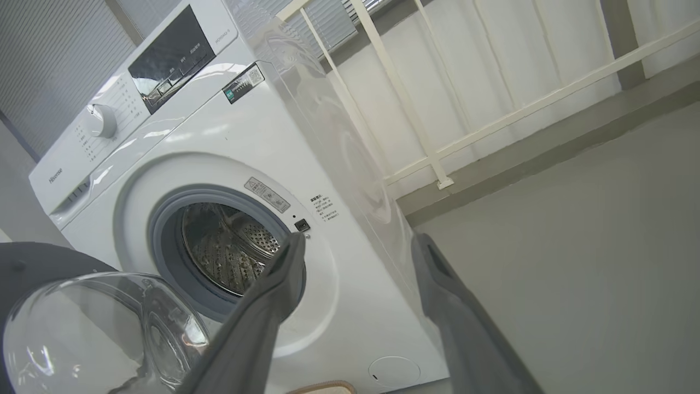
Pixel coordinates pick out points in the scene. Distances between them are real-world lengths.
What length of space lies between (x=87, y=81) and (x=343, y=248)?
1775 millimetres

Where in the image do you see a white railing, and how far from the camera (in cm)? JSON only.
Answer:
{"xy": [407, 104], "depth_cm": 115.8}

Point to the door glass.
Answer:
(99,329)

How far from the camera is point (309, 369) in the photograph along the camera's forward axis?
601 mm

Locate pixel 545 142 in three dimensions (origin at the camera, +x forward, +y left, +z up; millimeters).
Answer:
(1090, -807, 223)

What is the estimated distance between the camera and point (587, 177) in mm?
874

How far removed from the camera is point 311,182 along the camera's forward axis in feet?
1.380

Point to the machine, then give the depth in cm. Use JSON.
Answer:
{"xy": [218, 136], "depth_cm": 41.4}

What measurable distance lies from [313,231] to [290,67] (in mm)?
291

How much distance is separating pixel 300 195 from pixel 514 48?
112.9 centimetres

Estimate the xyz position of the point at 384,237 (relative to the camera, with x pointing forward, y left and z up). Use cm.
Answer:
(53.4, -7.1, -8.0)

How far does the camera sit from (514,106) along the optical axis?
111.6 centimetres

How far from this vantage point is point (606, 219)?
695mm

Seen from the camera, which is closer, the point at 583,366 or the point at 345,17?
the point at 583,366

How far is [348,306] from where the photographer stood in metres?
0.511

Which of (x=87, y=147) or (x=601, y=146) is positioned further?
(x=601, y=146)

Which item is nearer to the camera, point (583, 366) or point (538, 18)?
point (583, 366)

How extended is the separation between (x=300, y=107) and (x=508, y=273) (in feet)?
2.264

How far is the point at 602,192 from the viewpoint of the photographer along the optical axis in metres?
0.780

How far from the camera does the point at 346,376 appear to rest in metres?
0.594
